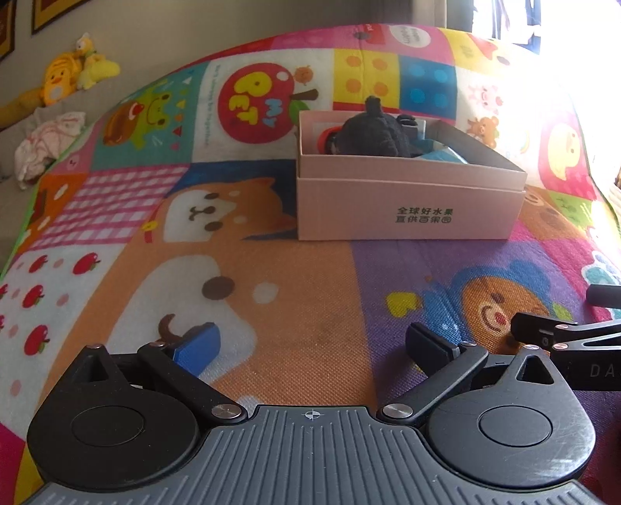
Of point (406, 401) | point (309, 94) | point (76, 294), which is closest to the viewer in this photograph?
point (406, 401)

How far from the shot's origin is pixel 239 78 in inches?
14.15

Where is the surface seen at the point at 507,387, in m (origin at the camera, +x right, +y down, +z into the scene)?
(0.054, 0.036, 0.060)

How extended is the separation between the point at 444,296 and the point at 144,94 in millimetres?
514

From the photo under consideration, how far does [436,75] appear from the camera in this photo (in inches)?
14.03

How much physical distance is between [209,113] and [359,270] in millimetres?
328

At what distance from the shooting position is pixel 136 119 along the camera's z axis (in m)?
0.363

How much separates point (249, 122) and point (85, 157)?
0.296 metres

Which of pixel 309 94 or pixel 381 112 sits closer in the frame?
pixel 381 112

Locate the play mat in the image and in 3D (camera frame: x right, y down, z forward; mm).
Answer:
[272,280], at (-26, 16, 190)

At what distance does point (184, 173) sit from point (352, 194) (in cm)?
25.9

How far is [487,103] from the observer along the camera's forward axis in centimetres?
36.6

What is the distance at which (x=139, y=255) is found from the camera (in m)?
0.213

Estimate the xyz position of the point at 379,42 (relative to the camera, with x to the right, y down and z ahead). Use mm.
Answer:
(107, -335, 356)

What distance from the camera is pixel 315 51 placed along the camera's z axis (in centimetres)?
35.8

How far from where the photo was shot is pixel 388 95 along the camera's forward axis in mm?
367

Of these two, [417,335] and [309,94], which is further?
[309,94]

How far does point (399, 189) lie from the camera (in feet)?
0.647
